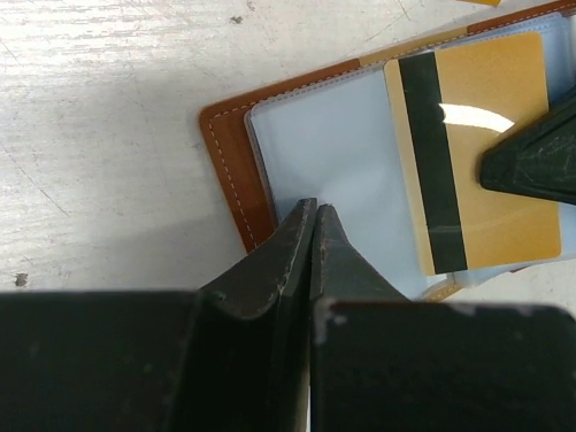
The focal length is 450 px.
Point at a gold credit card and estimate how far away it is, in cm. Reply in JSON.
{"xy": [457, 98], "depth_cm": 16.2}
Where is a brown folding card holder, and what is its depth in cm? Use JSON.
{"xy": [222, 121], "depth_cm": 14.2}
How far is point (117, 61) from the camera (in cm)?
12.8
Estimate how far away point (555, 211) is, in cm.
16.5
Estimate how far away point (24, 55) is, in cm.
11.9
